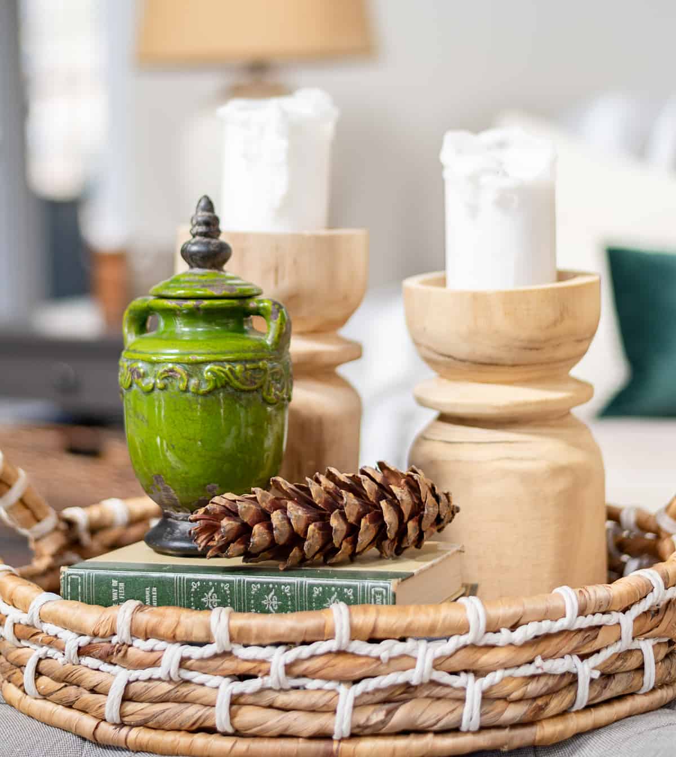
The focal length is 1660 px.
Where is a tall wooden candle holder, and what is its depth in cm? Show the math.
Location: (512, 430)
Opposite edges: (490, 291), (540, 591)
Size in pixels = √((540 - 490)² + (591 - 291)²) = 304 px
Actual size ≈ 19.0 cm
Depth = focal length · actual size / size in pixels = 1660 · 19.0 / 304 = 103.8 cm
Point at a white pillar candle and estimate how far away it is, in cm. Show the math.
Location: (498, 209)
Opposite edges: (495, 130), (503, 287)
Size in pixels = √((503 - 495)² + (287 - 130)²) = 157 px
Actual size ≈ 10.0 cm
Depth = focal length · actual size / size in pixels = 1660 · 10.0 / 157 = 105.7 cm
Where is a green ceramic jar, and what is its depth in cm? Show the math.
Location: (204, 384)
Opposite edges: (189, 554), (210, 203)
Size in pixels = √((210 - 189)² + (554 - 203)²) = 352 px
Actual size ≈ 21.4 cm
Depth = focal length · actual size / size in pixels = 1660 · 21.4 / 352 = 100.9 cm
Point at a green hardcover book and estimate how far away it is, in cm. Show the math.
Location: (264, 581)
Opposite edges: (61, 581), (461, 578)
Size in pixels = √((461 - 61)² + (581 - 578)²) = 400 px
Actual size ≈ 23.0 cm
Depth = focal length · actual size / size in pixels = 1660 · 23.0 / 400 = 95.5 cm
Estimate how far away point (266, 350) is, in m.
1.010
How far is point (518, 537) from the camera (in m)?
1.032
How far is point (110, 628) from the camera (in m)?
0.909
